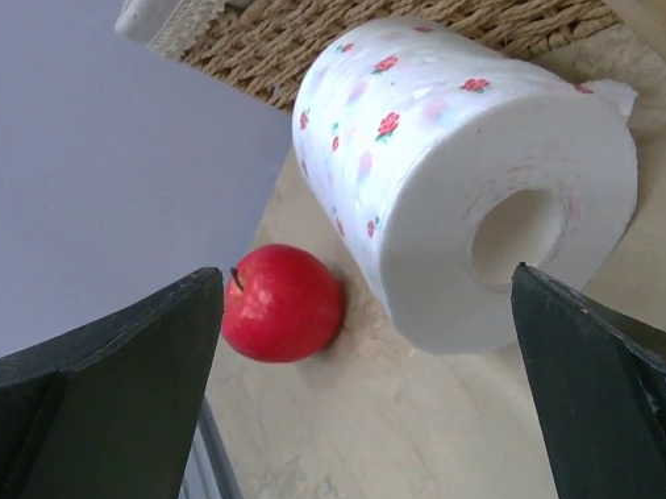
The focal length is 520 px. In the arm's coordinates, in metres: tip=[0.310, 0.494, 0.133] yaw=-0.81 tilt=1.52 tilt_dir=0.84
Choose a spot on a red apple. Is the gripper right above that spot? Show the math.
Red apple: pixel (284, 302)
Where the gripper would land: (589, 358)
Error right in the image ≈ -0.153 m
Error up in the image ≈ 0.064 m
Image right, in the arm's axes = (cos(yaw), sin(yaw)) = (cos(-0.81), sin(-0.81)) = (0.689, -0.724)
Image up, in the arm's axes = (-sin(yaw), cos(yaw)) = (0.724, 0.689)
Move = error right · image right + error up · image up = -0.153 · (0.689, -0.724) + 0.064 · (0.724, 0.689) = (-0.059, 0.155) m
Target = tip + move = (0.310, 0.494) + (-0.059, 0.155) = (0.251, 0.649) m
Distance to move = √((-0.059)² + 0.155²) = 0.166 m
Lined up (within 0.02 m)? 0.166 ≥ 0.02, so no
